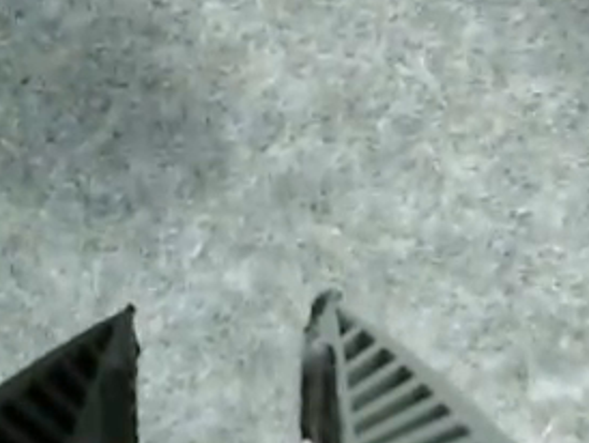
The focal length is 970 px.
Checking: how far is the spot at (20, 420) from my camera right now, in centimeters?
Close to 10.6 centimeters.
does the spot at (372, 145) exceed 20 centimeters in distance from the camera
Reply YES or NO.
NO
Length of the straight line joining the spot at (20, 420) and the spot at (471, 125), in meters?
Somewhere around 0.095 meters.
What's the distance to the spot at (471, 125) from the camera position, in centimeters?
The camera is 16.8 centimeters from the spot at (471, 125).
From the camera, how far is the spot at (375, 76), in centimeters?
Roughly 16.8 centimeters from the viewpoint.
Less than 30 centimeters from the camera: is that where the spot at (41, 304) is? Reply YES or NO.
YES
